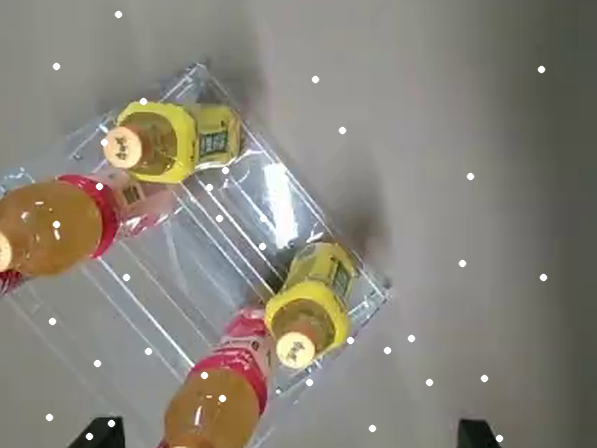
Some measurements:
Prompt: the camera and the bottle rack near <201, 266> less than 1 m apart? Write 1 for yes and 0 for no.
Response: 1

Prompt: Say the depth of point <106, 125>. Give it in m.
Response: 0.612 m

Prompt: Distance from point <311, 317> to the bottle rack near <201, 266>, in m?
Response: 0.240 m

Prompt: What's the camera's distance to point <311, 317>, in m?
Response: 0.432 m

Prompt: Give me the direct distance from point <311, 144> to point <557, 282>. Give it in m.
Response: 0.297 m

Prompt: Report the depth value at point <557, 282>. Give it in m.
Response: 0.580 m

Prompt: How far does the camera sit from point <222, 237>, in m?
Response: 0.629 m

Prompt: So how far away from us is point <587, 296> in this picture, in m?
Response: 0.578 m

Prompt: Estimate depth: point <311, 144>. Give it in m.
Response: 0.594 m

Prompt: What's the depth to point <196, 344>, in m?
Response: 0.658 m

